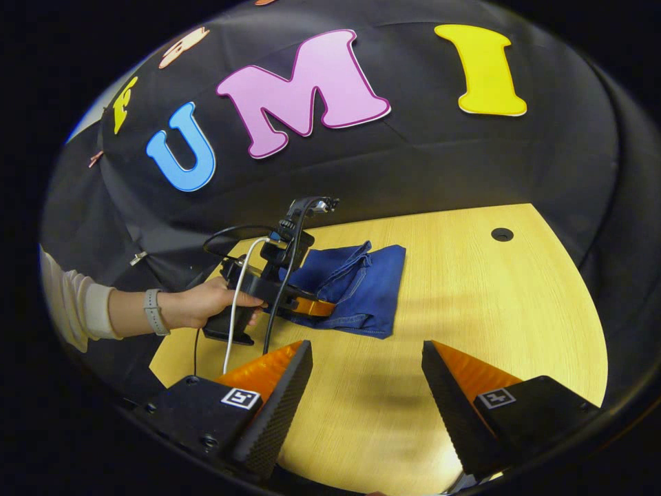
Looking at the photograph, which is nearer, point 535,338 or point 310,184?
point 535,338

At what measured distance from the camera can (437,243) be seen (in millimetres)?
465

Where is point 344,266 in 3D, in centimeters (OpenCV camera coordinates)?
(3.1, 4.6, 48.2)

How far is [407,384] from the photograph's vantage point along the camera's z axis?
0.823ft

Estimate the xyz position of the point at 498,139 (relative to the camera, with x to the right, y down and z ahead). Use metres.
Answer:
(0.379, -0.297, 0.341)

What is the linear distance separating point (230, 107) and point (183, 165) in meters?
0.301

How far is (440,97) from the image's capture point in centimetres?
32.2

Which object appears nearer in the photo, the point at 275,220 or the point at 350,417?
the point at 350,417

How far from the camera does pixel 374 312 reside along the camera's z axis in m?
0.366

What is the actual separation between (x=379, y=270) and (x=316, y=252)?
0.203 m

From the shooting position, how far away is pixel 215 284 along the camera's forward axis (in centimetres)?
30.9

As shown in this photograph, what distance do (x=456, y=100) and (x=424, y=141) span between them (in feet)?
0.472

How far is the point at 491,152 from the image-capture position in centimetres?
37.3

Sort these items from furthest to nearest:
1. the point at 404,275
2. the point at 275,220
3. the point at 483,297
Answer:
the point at 275,220, the point at 404,275, the point at 483,297

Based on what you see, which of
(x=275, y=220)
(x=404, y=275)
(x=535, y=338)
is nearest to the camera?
(x=535, y=338)

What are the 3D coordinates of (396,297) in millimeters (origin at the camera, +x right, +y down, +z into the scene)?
(119, 104, 382)

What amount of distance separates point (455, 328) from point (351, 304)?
0.194 m

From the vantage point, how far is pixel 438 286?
1.224 ft

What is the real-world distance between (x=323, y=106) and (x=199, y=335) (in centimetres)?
75.5

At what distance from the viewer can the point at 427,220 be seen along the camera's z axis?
0.546 metres

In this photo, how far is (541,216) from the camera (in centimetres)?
36.8

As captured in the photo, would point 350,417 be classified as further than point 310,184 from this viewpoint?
No

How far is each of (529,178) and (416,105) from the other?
0.367m
